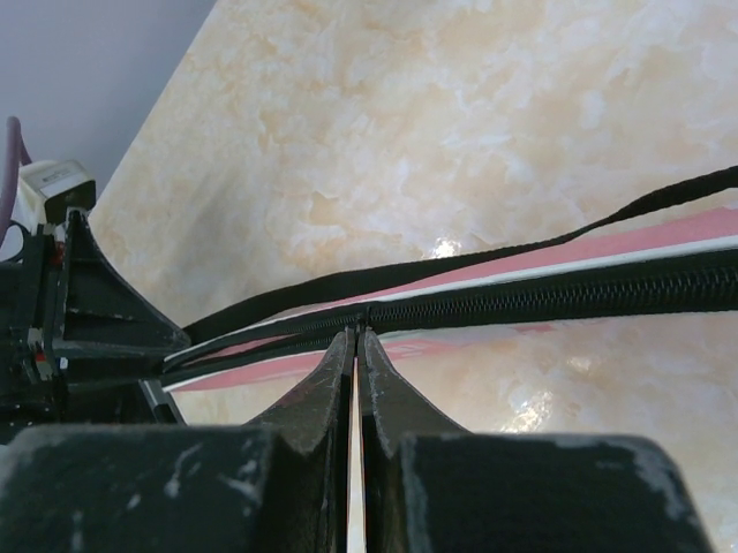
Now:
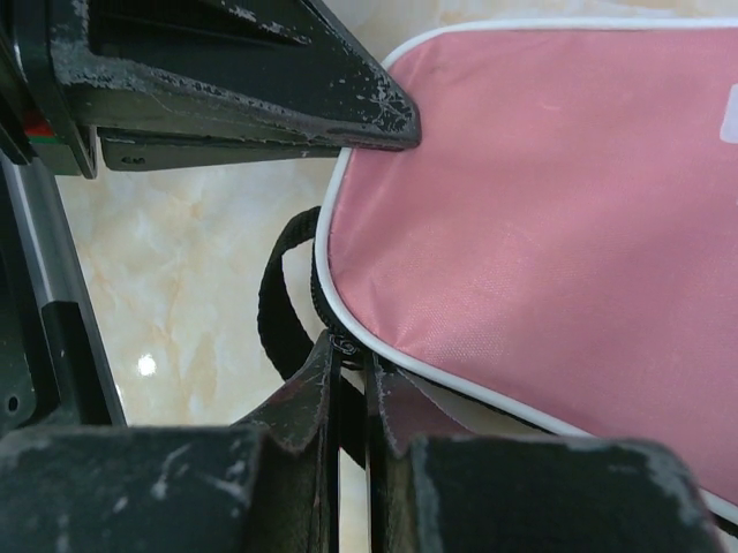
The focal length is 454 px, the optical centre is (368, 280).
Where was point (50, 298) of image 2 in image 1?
[156, 404]
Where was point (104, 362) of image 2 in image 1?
[184, 422]
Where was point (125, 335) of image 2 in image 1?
[190, 407]
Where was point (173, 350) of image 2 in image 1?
[210, 405]
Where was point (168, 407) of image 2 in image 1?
hidden
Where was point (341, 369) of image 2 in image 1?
on the gripper
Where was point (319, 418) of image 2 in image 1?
on the gripper
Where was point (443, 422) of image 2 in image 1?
on the gripper
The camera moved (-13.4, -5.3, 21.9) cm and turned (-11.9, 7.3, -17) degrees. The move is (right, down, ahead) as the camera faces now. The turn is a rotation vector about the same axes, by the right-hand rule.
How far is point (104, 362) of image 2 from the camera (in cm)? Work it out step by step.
In image 1: (184, 422)
Lens distortion: small
With the camera's turn undone = (184, 422) rotated by (11.9, -7.3, 17) degrees = (99, 261)
Shift in y = 261 - 362 = -101 px
Pixels from centre = 261 - 280 = -19 px
Depth = (focal length × move down - pixels from centre × move ahead) / shift = (454 × (-5.3) - (-19) × 21.9) / (-101) = (-2406.2 - (-416.1)) / (-101) = -1990.1 / (-101) = 19.7 cm
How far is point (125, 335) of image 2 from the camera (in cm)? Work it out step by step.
In image 1: (190, 407)
Lens distortion: small
With the camera's turn undone = (190, 407) rotated by (11.9, -7.3, 17) degrees = (108, 248)
Shift in y = 248 - 335 = -87 px
Pixels from centre = 248 - 280 = -32 px
Depth = (focal length × move down - pixels from centre × move ahead) / shift = (454 × (-5.3) - (-32) × 21.9) / (-87) = (-2406.2 - (-700.8)) / (-87) = -1705.4 / (-87) = 19.6 cm
